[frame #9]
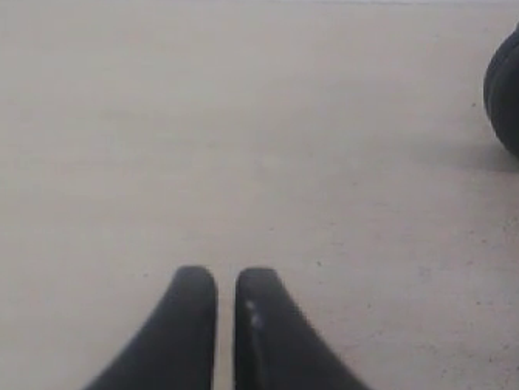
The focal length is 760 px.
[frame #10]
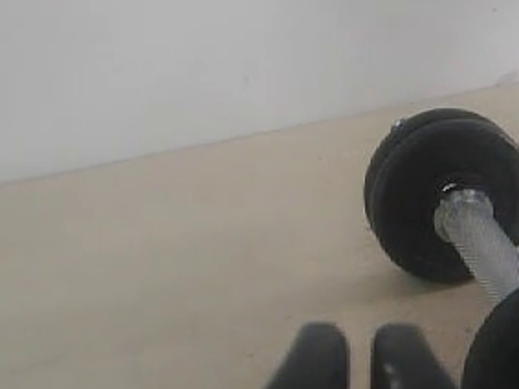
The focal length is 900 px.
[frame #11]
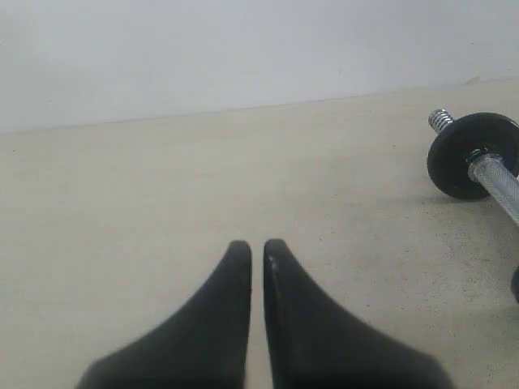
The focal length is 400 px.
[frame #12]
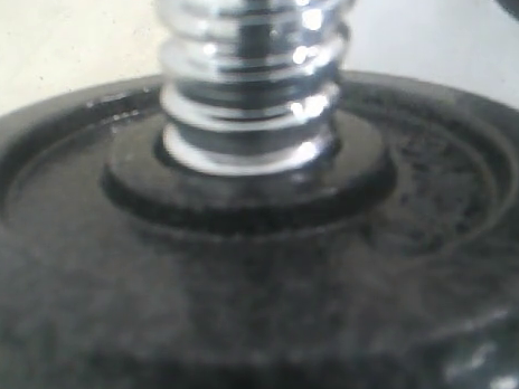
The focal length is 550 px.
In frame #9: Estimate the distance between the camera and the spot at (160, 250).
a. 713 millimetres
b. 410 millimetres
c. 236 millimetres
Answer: b. 410 millimetres
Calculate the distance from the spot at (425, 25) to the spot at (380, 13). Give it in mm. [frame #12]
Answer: 26 millimetres
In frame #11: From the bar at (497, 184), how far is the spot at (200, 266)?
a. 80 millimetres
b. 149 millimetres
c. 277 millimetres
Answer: c. 277 millimetres
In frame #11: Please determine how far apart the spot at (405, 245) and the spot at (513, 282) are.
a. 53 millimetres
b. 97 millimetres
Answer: b. 97 millimetres
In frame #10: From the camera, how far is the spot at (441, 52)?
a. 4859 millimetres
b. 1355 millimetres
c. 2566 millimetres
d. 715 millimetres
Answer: d. 715 millimetres
